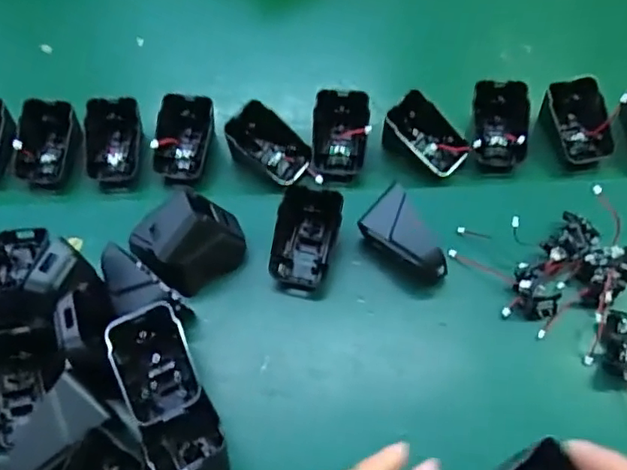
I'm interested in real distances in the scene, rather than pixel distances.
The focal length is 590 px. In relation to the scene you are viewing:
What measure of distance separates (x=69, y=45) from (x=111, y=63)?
0.06 m

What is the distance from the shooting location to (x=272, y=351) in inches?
15.71

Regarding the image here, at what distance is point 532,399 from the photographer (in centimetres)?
38.1

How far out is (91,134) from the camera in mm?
480

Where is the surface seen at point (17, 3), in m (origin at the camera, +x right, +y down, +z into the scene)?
(-0.388, -0.304, 0.765)

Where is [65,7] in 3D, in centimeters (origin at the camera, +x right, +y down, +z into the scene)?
(-33.3, -30.6, 78.3)

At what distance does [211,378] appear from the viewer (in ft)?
1.25

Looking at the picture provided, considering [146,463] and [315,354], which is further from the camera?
[315,354]

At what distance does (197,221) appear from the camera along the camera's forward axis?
0.38 metres

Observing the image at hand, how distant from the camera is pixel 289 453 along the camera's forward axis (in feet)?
1.20

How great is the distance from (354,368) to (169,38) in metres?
0.63

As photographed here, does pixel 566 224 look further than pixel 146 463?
Yes

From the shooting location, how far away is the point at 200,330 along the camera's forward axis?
407mm

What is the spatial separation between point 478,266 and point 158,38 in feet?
2.05

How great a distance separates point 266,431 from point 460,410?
127mm

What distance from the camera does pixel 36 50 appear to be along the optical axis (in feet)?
2.72

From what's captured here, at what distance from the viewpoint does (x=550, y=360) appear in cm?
39.0

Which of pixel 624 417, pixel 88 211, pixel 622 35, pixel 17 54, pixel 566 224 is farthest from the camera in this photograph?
pixel 622 35

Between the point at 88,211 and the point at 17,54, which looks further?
the point at 17,54

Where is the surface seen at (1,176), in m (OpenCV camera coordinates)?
(-0.255, -0.048, 0.477)

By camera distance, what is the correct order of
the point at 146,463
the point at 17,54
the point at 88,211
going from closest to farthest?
the point at 146,463, the point at 88,211, the point at 17,54

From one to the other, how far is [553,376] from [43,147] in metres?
0.43

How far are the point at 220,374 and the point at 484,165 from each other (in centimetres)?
26.8
